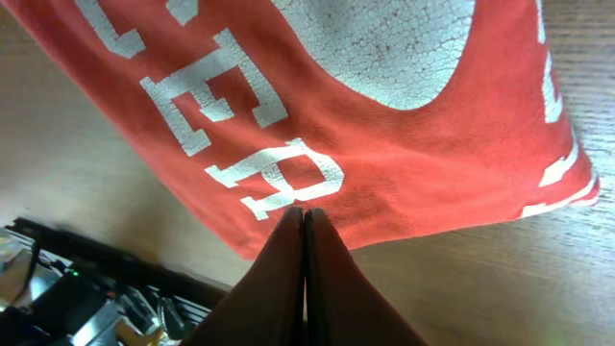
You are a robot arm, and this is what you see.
the depth at pixel (595, 187)? A rough figure will do. Tell me briefly.
=> That's 105 millimeters.
I want to know how far pixel (63, 91) is from pixel (598, 244). A rough figure will do. Tell me briefly.
=> Estimated: 329 millimeters.
Which of pixel (32, 120) and pixel (63, 91) is at the front, depth-wise? Tell me briefly.
=> The closer one is pixel (63, 91).
How far does the camera sit from pixel (205, 197)? A rough figure will do. Tell me briefly.
=> About 152 millimeters from the camera.
Depth-wise, pixel (598, 244) or pixel (445, 314): which comes first? Tell me briefly.
=> Pixel (598, 244) is nearer.
From the camera, how far is pixel (345, 53)? A rough figure will do. Tell me briefly.
=> The depth is 87 millimeters.
For the log: distance between pixel (445, 314) and pixel (205, 197)? A rough figure will do. Tell me briefly.
=> They're about 159 millimeters apart.
